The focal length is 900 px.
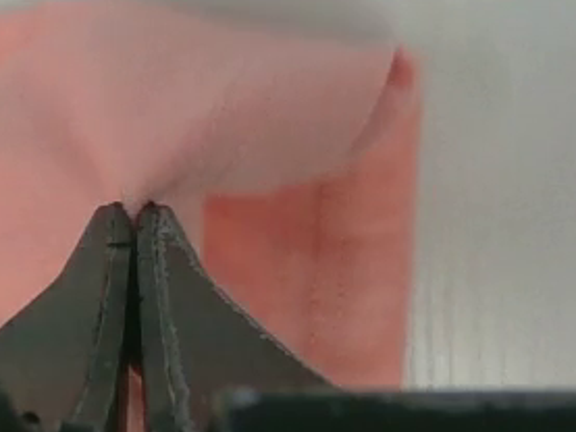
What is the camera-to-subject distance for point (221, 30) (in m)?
0.199

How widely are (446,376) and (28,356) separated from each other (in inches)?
6.52

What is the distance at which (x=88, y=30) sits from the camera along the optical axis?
0.200 metres

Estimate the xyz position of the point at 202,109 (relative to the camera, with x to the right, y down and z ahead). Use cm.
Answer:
(-1.9, -2.3, 19.1)

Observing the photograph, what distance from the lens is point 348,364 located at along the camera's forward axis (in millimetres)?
219

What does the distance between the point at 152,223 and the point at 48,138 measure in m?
0.076

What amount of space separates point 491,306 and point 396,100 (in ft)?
0.184

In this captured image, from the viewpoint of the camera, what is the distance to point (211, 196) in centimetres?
19.9

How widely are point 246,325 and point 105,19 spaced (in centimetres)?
12.6

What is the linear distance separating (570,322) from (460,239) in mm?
32

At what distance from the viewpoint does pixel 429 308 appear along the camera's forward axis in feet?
0.769

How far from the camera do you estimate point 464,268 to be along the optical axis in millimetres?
234

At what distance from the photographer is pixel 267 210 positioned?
209 mm

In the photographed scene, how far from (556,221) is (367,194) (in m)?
0.050

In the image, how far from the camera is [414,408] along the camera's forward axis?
0.118 ft

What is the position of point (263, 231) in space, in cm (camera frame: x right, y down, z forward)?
(-0.6, 0.3, 20.9)

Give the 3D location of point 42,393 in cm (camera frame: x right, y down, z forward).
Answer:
(-2.0, 1.5, 7.4)

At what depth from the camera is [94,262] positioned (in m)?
0.111
